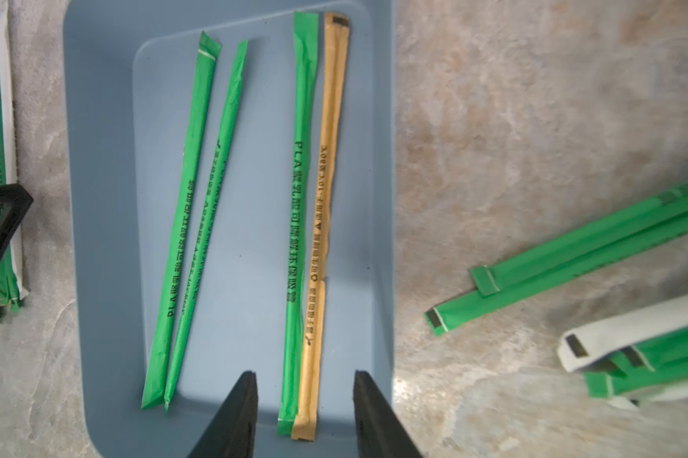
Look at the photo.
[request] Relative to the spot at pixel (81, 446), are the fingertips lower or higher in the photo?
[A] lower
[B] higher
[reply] [B] higher
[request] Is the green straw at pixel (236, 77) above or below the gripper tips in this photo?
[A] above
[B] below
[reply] [A] above
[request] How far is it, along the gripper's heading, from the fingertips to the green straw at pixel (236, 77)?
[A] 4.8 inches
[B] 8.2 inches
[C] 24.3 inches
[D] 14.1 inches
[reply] [A] 4.8 inches
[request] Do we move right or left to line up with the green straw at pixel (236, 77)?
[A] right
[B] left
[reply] [B] left
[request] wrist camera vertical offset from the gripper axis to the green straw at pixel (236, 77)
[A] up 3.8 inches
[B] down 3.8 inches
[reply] [A] up 3.8 inches
